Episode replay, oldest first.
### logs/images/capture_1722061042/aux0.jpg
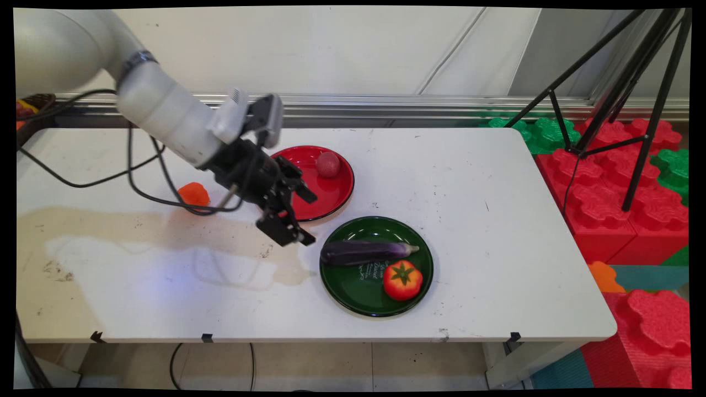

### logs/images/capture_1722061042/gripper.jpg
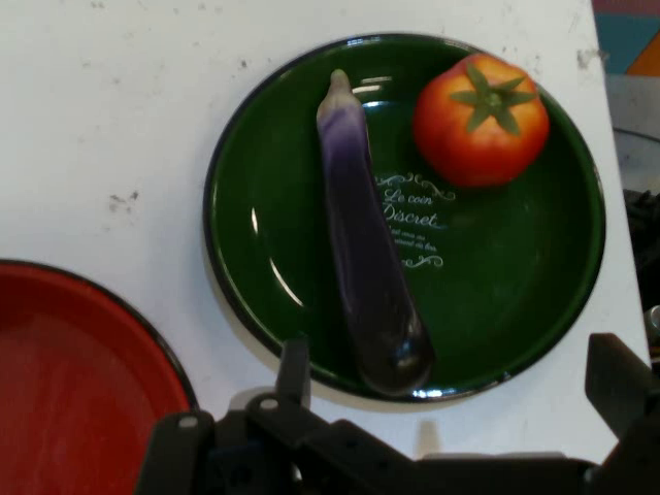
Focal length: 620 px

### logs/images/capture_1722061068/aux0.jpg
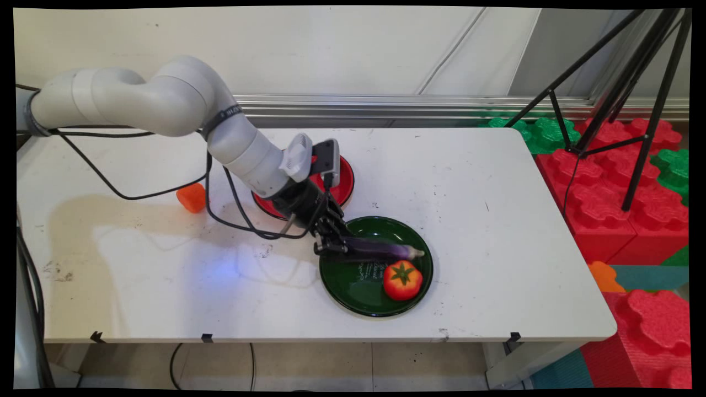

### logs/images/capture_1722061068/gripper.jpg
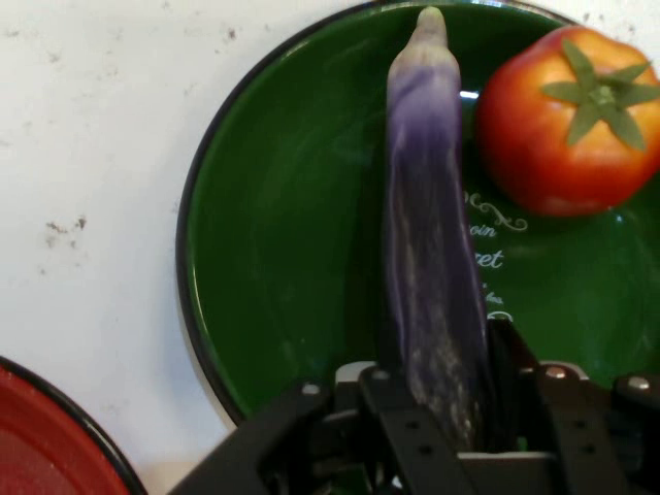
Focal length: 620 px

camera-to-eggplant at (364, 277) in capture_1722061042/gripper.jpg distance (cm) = 30.9
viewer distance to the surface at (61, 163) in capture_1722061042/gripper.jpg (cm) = 39.3
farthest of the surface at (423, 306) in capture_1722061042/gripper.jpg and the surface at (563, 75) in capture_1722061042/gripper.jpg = surface at (563, 75) in capture_1722061042/gripper.jpg
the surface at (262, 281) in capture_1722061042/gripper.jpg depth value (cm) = 35.3
